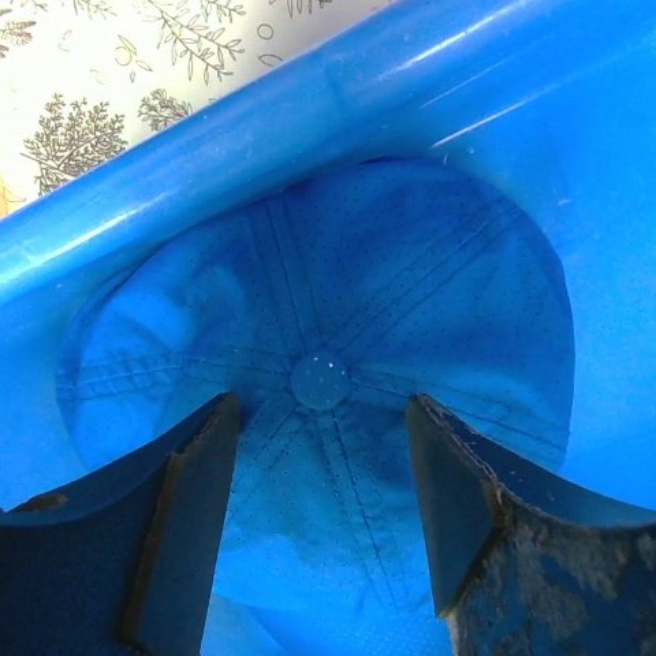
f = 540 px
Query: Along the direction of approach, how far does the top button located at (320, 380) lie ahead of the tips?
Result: Along the tool axis, the top button located at (320, 380) sits beyond the tool tip by 0.014 metres.
